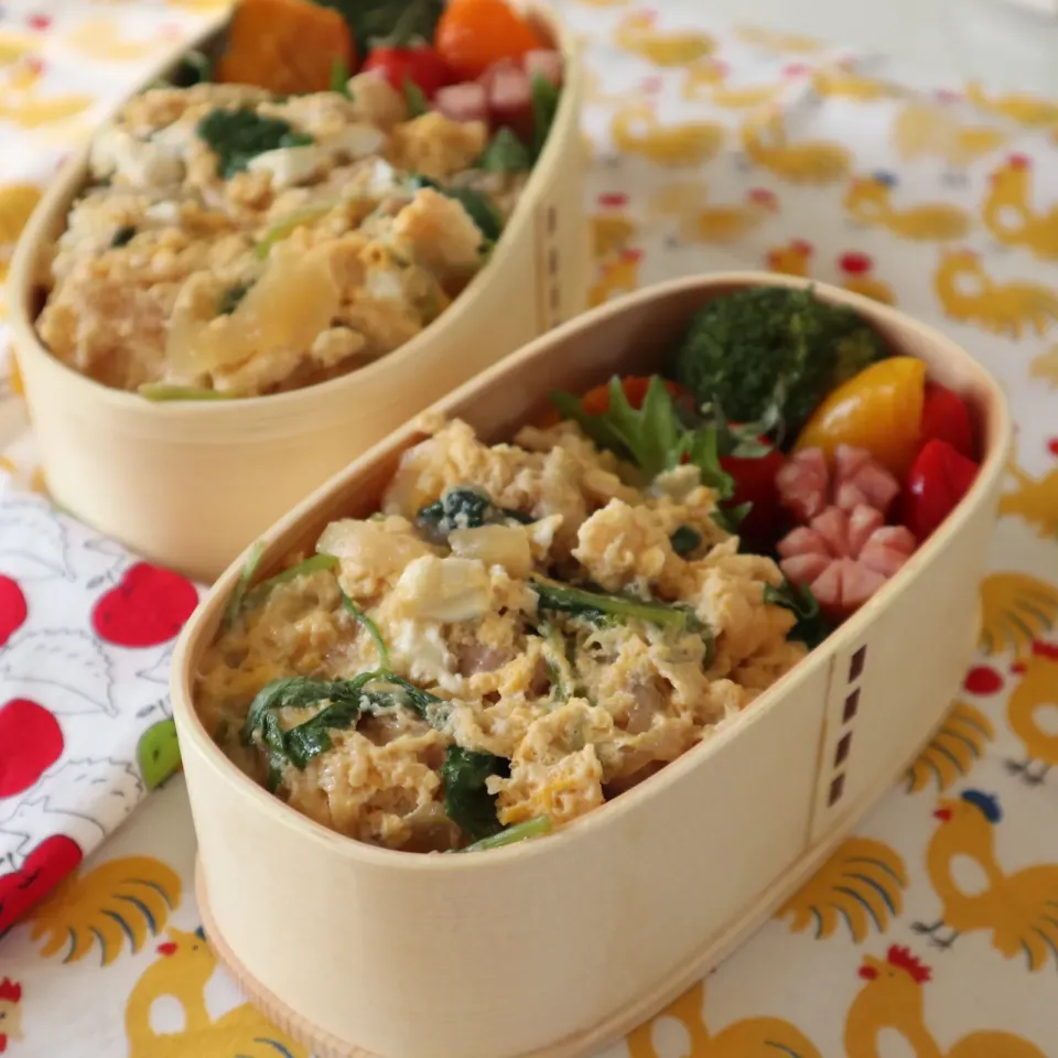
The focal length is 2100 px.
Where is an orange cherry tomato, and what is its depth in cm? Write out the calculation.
Position in the image: (873, 414)
Opposite edges: (795, 450), (925, 387)
Size in the image = √((925 − 795)² + (450 − 387)²) = 144 px
Physical size ≈ 3.0 cm
Distance from the camera = focal length × physical size / size in the image = 2100 × 3.0 / 144 = 43.8 cm
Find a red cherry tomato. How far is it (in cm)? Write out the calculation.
Position in the image: (756, 494)
Opposite edges: (760, 438), (762, 549)
Size in the image = √((762 − 760)² + (549 − 438)²) = 111 px
Physical size ≈ 2.3 cm
Distance from the camera = focal length × physical size / size in the image = 2100 × 2.3 / 111 = 43.5 cm
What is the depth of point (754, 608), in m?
0.388
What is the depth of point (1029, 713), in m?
0.439
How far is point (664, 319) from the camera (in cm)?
46.2
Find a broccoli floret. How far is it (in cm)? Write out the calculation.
Position in the image: (772, 353)
Opposite edges: (668, 362), (882, 342)
Size in the image = √((882 − 668)² + (362 − 342)²) = 215 px
Physical size ≈ 4.5 cm
Distance from the camera = focal length × physical size / size in the image = 2100 × 4.5 / 215 = 44.0 cm
